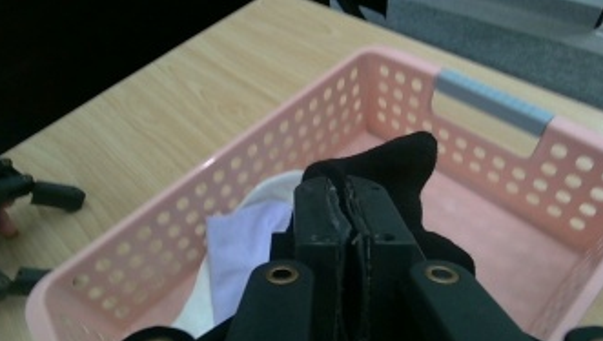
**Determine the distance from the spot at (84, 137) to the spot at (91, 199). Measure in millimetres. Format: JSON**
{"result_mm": 93}

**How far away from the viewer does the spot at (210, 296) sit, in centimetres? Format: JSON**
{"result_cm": 26.9}

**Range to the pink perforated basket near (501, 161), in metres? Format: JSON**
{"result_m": 0.275}

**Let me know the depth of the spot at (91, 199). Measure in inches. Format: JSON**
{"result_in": 14.6}

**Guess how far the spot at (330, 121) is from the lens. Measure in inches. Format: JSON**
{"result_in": 12.7}

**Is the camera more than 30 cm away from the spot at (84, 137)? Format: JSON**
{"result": true}

